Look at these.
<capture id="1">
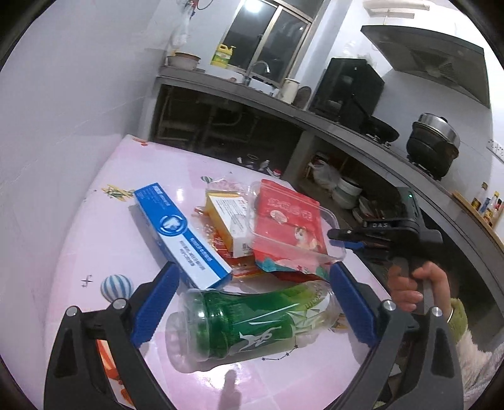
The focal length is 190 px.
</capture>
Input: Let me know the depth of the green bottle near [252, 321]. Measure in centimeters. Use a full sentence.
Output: The green bottle near [252, 321] lies at roughly 15 centimetres from the camera.
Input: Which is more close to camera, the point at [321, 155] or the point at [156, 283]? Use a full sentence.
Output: Between the point at [321, 155] and the point at [156, 283], the lens is nearest to the point at [156, 283].
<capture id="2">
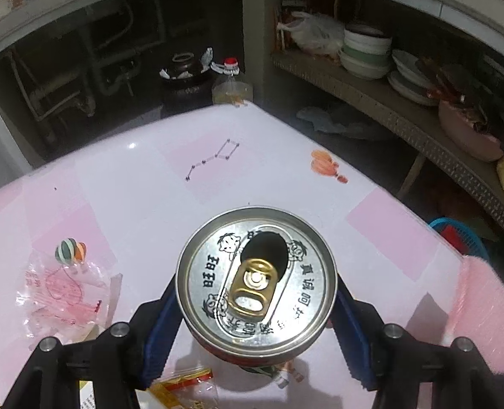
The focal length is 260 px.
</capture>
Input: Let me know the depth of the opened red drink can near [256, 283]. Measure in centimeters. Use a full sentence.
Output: The distance from the camera to the opened red drink can near [256, 283] is 8 centimetres.
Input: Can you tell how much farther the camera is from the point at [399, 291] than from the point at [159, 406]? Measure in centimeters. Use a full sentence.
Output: The difference in camera distance, the point at [399, 291] minus the point at [159, 406], is 9 centimetres.
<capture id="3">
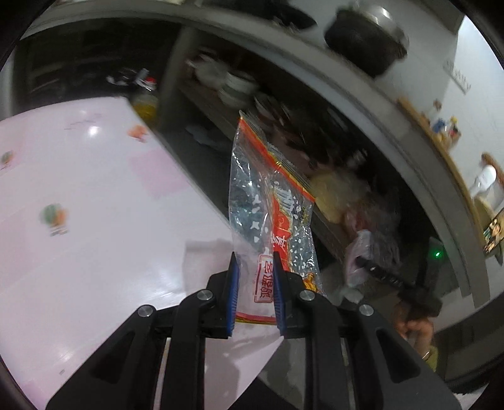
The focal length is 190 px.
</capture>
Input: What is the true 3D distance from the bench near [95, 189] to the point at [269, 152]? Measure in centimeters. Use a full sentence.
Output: A string stretched from the bench near [95, 189] to the point at [269, 152] would measure 24 centimetres.
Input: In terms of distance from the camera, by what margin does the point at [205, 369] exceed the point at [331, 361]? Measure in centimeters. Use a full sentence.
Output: In this image, the point at [205, 369] is behind the point at [331, 361] by roughly 11 centimetres.
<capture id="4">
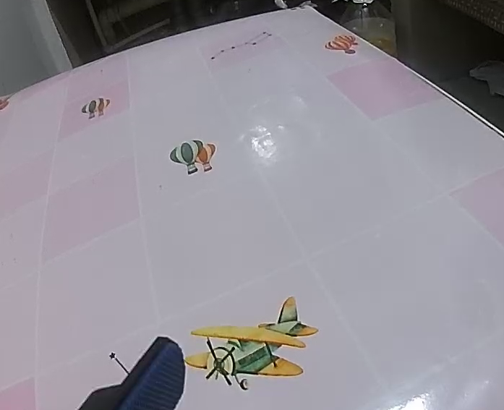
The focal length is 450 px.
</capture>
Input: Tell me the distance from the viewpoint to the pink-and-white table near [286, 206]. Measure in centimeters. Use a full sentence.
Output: The z-distance from the camera to the pink-and-white table near [286, 206] is 30 centimetres.
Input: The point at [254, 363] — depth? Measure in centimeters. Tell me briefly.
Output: The point at [254, 363] sits 22 centimetres from the camera.
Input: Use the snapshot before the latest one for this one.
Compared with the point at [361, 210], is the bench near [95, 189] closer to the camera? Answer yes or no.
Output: yes
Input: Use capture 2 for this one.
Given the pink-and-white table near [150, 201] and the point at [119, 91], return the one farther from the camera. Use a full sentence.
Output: From the camera's viewpoint, the farther of the pink-and-white table near [150, 201] and the point at [119, 91] is the point at [119, 91].
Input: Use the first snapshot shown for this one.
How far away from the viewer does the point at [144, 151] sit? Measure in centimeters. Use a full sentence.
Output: From where the picture was taken, the point at [144, 151] is about 47 centimetres away.
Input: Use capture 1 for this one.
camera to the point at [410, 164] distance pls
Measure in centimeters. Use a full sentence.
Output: The distance from the camera to the point at [410, 164] is 54 centimetres.
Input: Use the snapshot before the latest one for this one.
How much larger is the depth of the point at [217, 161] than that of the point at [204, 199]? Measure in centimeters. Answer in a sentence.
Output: The depth of the point at [217, 161] minus the depth of the point at [204, 199] comes out to 80 centimetres.
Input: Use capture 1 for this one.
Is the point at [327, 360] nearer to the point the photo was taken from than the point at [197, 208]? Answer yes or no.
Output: yes
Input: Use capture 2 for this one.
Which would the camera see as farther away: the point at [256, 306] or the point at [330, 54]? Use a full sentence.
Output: Out of the point at [256, 306] and the point at [330, 54], the one further from the camera is the point at [330, 54].
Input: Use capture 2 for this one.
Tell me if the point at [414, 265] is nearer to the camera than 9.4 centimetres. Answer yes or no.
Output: no
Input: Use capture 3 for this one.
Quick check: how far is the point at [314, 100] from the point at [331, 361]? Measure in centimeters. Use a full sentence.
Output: The point at [331, 361] lies at a distance from the point at [314, 100] of about 101 centimetres.
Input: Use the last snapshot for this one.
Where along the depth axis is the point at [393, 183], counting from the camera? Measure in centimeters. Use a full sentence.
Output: In camera coordinates, the point at [393, 183] has a depth of 29 centimetres.
